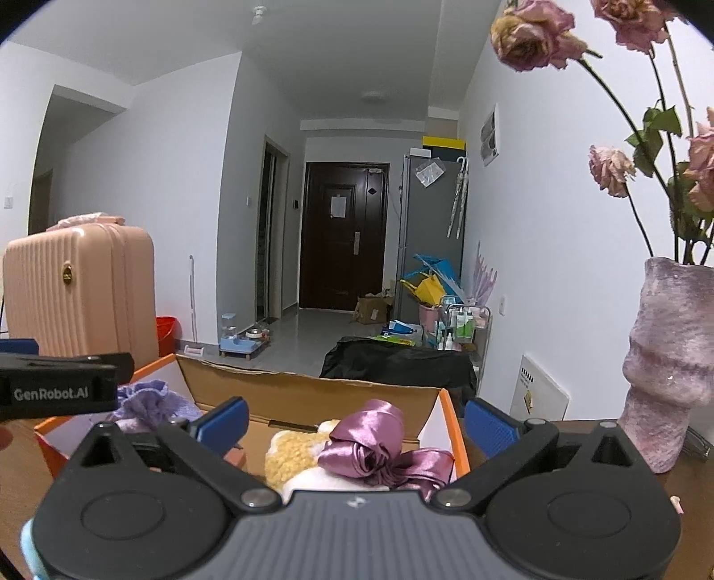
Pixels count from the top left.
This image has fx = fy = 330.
The z-distance from the camera to the spot at pixel (x=234, y=358) is 259.9 cm.
The actual distance between the spot at pixel (x=396, y=351) and the spot at pixel (x=408, y=370) is close to 8.8 cm.
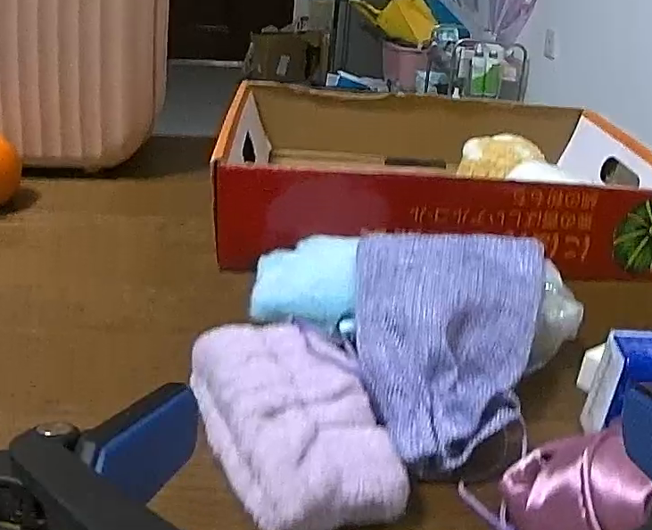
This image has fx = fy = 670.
The z-distance from the camera to the spot at pixel (x=417, y=378) is 27.1 cm.
The actual distance between the spot at pixel (x=412, y=52) and the spot at pixel (x=328, y=290) is close to 237.6 cm.
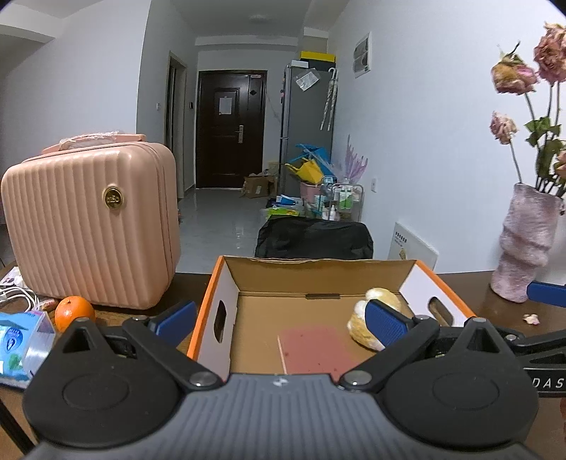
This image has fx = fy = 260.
The z-distance from the camera to the spot at pixel (x=390, y=21) is 118.9 cm.
The actual distance between the spot at pixel (x=278, y=159) and the spot at pixel (x=180, y=160) is close to 174.2 cm.
